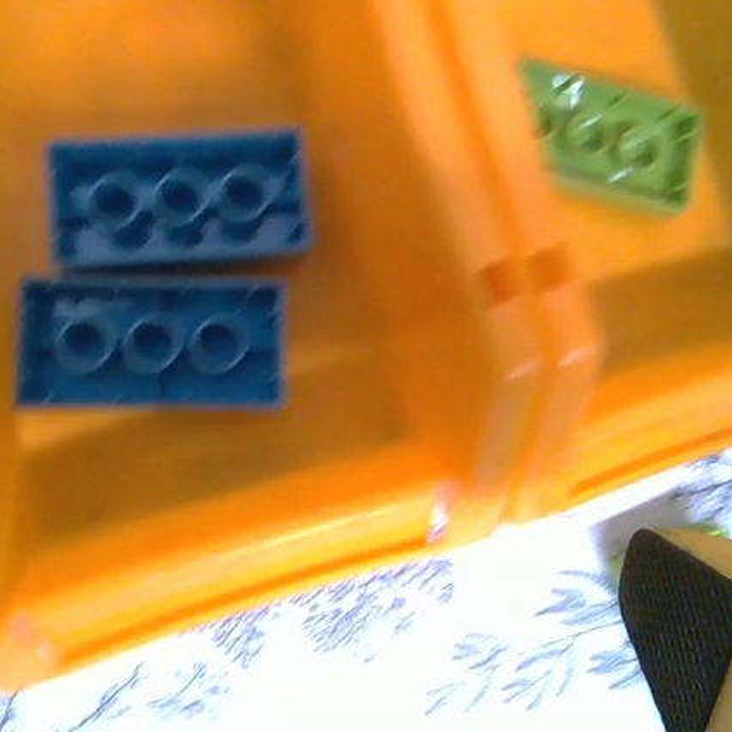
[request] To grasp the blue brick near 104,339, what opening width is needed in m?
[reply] The blue brick near 104,339 is approximately 0.030 m in width.
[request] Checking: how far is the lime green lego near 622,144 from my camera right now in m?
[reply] The estimated depth of the lime green lego near 622,144 from the camera is 0.191 m.
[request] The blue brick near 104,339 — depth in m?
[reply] Seen from the camera, the blue brick near 104,339 lies at a depth of 0.162 m.
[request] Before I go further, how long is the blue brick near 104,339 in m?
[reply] At full length, the blue brick near 104,339 measures close to 0.062 m.
